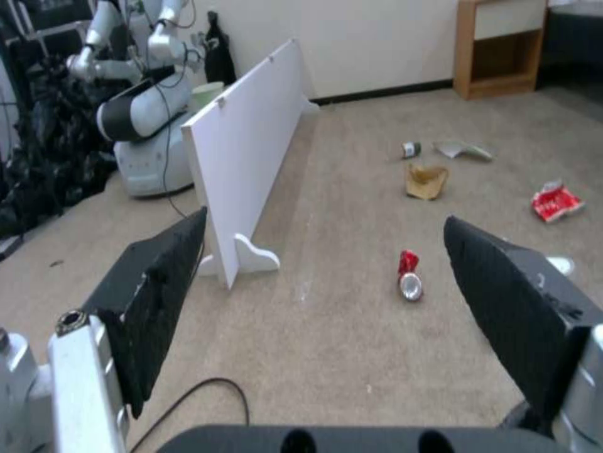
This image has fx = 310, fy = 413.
Let me know the depth of the spot at (x=321, y=156).

It's 167 cm away.

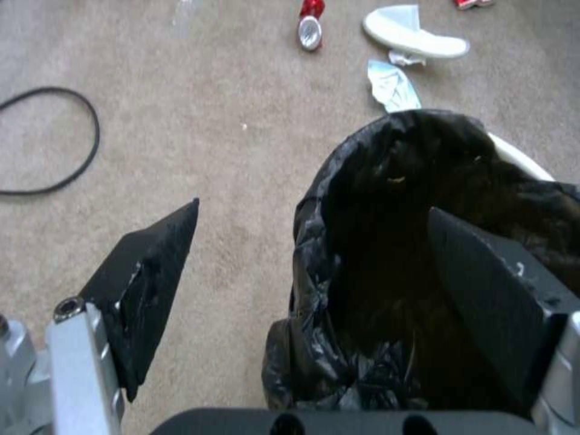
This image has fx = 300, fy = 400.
Let me know the depth of the spot at (x=263, y=226).

It's 51 cm away.

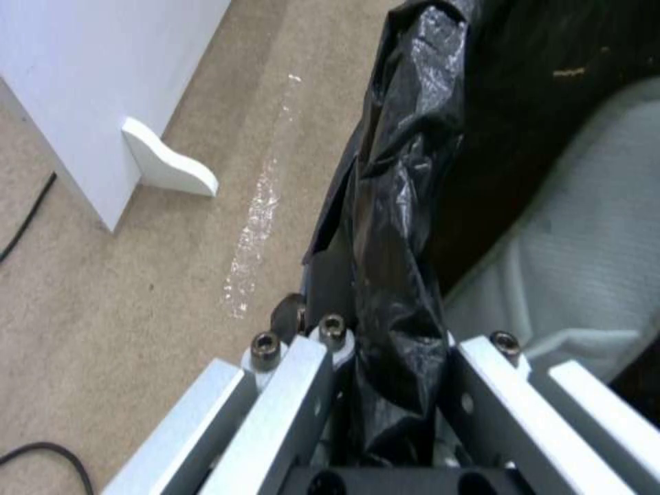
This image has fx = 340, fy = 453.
Let me know the depth of the spot at (x=140, y=93).

It's 57 cm away.

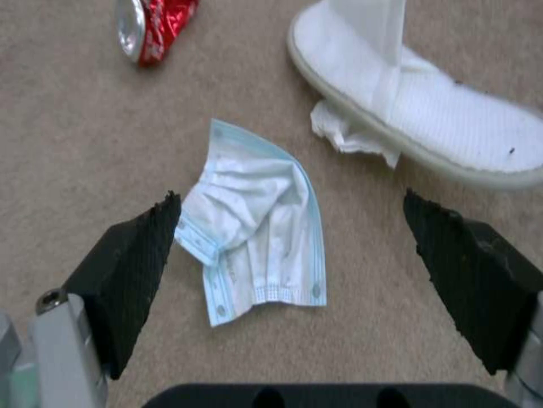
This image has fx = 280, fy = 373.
Let me know the depth of the spot at (x=315, y=72).

It's 27 cm away.

